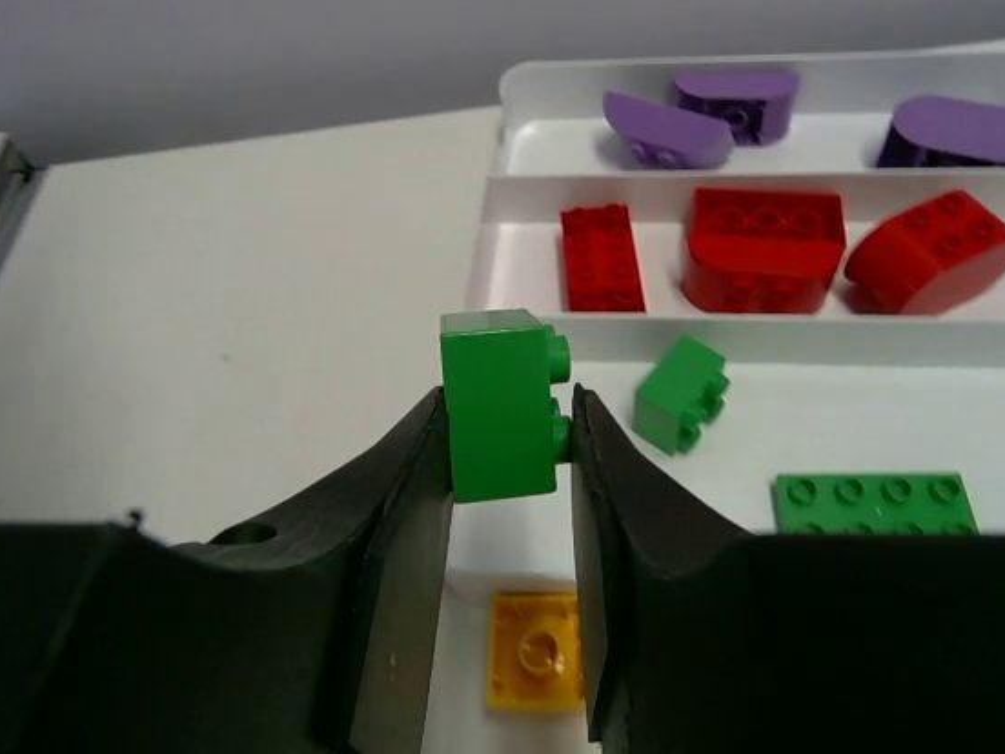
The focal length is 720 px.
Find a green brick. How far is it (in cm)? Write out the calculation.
Position in the image: (854, 503)
Opposite edges: (774, 503), (969, 503)
Size in the image = 969 - 774 = 195 px
Real size: about 6.5 cm
Distance = focal length * real size / size in the image = 720 * 6.5 / 195 = 24.0 cm
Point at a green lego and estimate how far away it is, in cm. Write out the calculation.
Position in the image: (501, 357)
Opposite edges: (447, 409), (554, 400)
Size in the image = sqrt((554 - 447)^2 + (409 - 400)^2) = 107 px
Real size: about 1.9 cm
Distance = focal length * real size / size in the image = 720 * 1.9 / 107 = 12.8 cm
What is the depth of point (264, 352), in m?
0.33
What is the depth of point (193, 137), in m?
0.46
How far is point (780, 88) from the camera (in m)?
0.35
